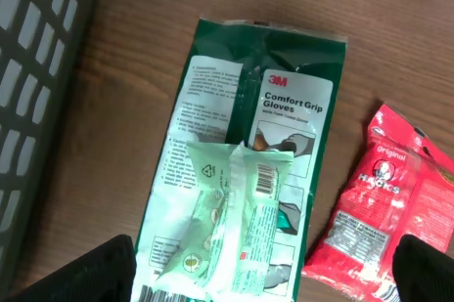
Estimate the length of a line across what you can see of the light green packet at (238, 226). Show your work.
Actual size ≈ 6.8 cm
Edges: (191, 216), (274, 235)
Apparent size = sqrt((274 - 191)^2 + (235 - 216)^2) = 85 px
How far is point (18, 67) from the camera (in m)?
0.190
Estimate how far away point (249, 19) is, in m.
0.311
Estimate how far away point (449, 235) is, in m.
0.256
